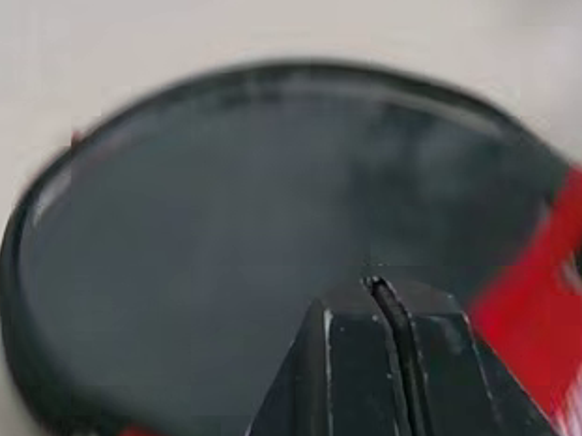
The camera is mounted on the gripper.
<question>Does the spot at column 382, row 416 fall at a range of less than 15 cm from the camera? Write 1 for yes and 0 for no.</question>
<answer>1</answer>
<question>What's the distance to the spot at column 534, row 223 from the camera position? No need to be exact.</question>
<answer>20 cm or so.</answer>
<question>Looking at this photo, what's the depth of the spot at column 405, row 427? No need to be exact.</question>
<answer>Its depth is about 6 cm.</answer>
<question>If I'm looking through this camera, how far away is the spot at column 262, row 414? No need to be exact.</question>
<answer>I'd estimate 7 cm.</answer>
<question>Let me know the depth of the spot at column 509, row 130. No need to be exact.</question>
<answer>It's 24 cm away.</answer>
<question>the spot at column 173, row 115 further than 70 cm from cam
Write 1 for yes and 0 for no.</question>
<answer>0</answer>
